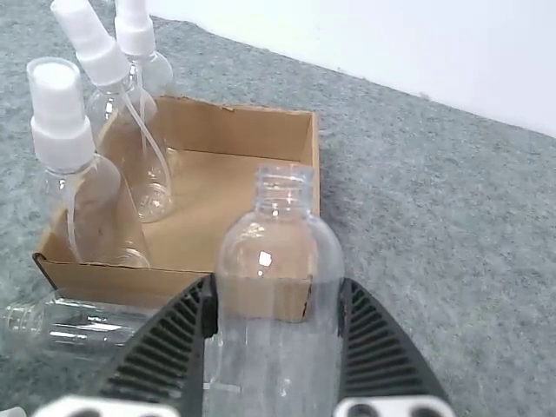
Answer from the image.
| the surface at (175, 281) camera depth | 190 millimeters |
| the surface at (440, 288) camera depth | 226 millimeters |
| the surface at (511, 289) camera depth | 228 millimeters |
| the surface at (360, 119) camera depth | 310 millimeters |
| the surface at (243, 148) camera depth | 274 millimeters |
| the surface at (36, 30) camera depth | 414 millimeters |
